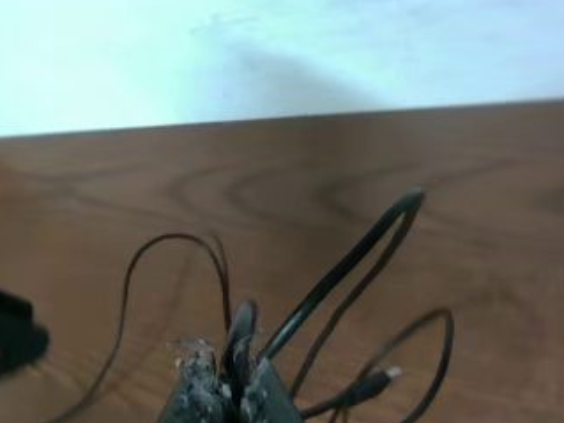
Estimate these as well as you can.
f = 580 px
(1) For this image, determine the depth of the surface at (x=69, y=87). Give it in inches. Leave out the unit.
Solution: 29.1
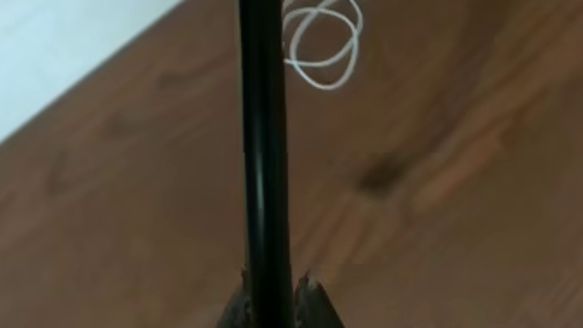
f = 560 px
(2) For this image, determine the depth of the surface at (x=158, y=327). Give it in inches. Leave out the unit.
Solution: 20.8
